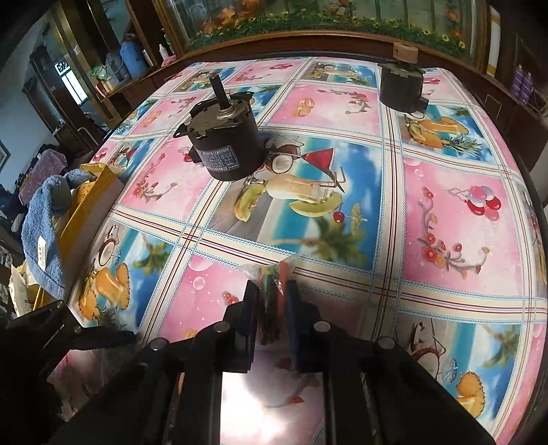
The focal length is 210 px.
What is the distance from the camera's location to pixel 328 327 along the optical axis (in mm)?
78

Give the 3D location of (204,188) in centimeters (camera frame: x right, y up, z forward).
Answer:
(-6.3, 4.1, 19.1)

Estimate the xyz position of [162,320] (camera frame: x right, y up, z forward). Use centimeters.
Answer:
(-8.2, -6.7, 13.5)

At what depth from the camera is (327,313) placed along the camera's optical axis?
0.120 metres

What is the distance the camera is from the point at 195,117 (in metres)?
0.160

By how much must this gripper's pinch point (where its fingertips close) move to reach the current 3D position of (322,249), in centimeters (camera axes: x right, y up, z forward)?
(3.4, 2.5, 1.2)

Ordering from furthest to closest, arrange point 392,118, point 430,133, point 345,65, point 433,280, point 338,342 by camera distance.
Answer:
1. point 345,65
2. point 392,118
3. point 430,133
4. point 433,280
5. point 338,342

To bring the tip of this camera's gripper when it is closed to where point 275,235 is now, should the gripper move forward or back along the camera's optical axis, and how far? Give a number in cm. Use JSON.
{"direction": "forward", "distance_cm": 2.3}

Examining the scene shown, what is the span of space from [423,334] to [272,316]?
3.96 inches

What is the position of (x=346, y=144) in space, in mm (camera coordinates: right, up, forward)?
(74, 87, 187)

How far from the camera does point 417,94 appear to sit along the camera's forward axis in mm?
178

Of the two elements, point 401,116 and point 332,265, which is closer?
point 332,265

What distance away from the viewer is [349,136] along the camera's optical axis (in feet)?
0.630

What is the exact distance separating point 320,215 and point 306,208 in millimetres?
13

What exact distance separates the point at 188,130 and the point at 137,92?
5.414 ft

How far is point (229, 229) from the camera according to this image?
0.162m

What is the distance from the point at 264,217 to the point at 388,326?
11.8 cm

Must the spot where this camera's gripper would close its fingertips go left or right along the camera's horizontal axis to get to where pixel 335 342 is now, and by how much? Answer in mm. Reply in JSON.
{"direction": "right", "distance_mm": 23}

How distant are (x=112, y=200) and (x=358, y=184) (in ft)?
0.939

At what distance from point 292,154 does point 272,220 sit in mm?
74

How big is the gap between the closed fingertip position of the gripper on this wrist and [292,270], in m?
0.019

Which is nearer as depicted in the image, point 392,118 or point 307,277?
point 307,277

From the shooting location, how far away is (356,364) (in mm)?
56

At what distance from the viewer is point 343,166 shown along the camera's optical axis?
6.81 inches

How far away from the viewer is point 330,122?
0.209 meters

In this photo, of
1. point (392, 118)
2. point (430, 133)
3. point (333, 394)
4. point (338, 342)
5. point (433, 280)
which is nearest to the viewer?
point (333, 394)

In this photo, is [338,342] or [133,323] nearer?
[338,342]
